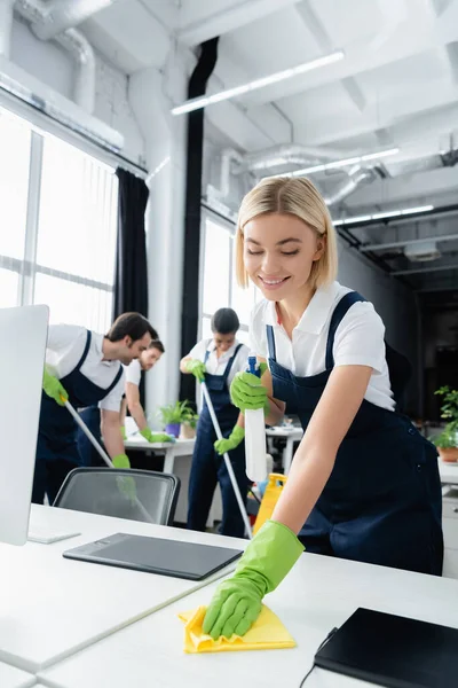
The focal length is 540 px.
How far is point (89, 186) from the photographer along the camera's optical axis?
4484mm

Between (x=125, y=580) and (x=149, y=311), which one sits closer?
(x=125, y=580)

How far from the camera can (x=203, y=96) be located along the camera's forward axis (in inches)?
177

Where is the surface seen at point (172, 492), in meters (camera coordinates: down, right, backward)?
(0.43, -0.16, -1.56)

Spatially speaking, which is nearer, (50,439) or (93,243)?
(50,439)

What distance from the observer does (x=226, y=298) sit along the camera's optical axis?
6492 millimetres

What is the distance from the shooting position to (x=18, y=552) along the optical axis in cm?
114

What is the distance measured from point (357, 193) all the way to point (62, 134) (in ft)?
15.8

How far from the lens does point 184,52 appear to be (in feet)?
16.7

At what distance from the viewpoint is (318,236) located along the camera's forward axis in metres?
1.20

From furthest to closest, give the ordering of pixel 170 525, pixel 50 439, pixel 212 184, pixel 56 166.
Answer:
pixel 212 184 > pixel 56 166 > pixel 50 439 > pixel 170 525

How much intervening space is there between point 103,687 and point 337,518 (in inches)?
28.0

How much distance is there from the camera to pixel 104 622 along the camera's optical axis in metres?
0.78

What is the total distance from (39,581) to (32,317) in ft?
1.55

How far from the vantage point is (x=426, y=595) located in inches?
36.1

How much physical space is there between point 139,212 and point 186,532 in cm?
393

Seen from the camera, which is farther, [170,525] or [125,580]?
[170,525]

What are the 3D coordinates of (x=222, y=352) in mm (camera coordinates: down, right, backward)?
(56, -41, -3496)

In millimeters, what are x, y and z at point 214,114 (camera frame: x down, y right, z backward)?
(-2430, -151, -5719)

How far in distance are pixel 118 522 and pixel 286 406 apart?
0.55 meters

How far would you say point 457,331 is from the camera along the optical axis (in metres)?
11.1

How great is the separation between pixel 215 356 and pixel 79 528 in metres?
2.21

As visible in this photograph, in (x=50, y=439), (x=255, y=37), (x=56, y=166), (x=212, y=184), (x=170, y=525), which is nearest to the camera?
(x=170, y=525)
